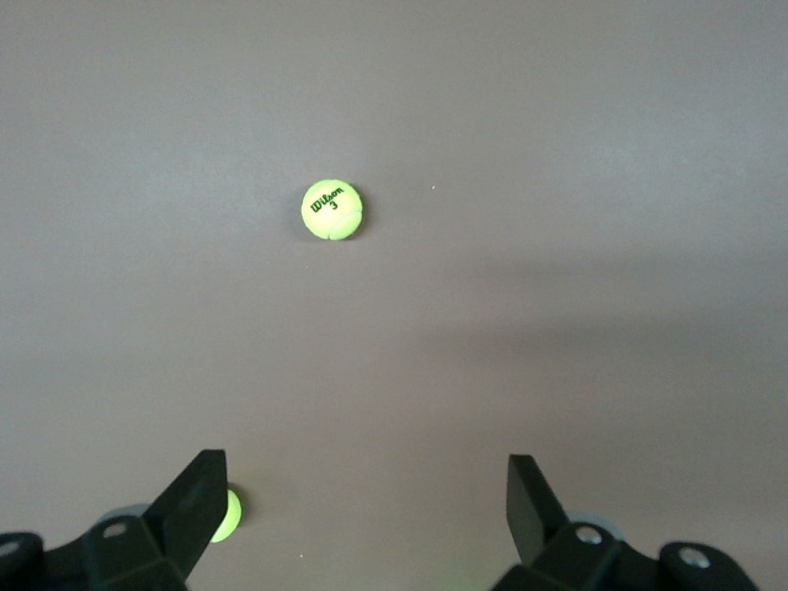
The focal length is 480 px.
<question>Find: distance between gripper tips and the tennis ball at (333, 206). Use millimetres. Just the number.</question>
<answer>399</answer>
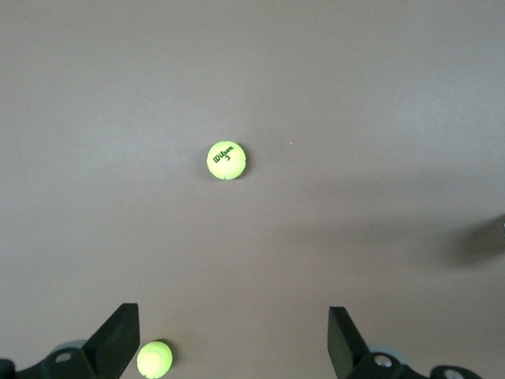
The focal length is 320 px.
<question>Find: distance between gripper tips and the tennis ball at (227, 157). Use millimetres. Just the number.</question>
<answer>413</answer>
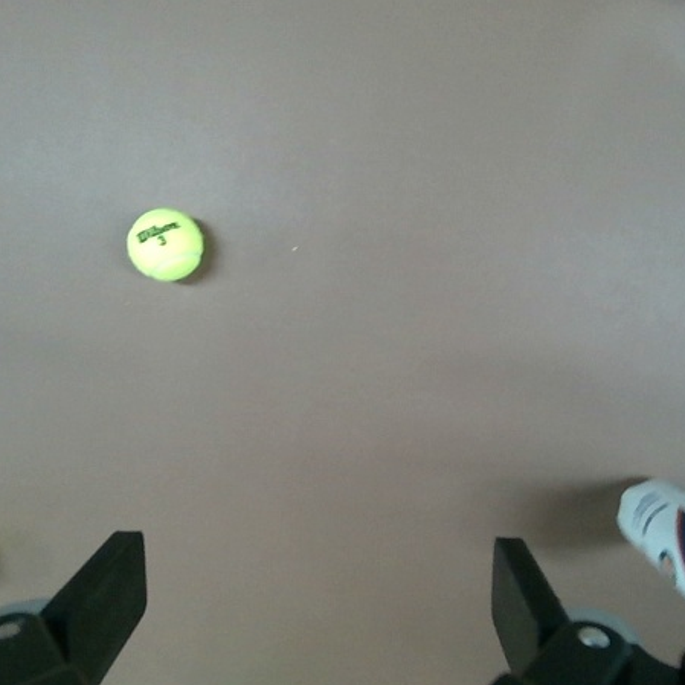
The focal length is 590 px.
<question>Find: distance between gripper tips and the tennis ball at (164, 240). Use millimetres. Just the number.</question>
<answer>444</answer>
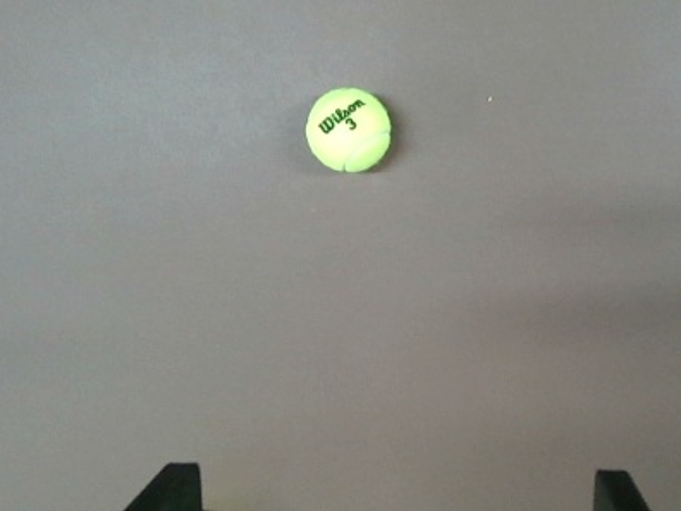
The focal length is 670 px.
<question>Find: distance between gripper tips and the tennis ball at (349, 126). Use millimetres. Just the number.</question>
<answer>400</answer>
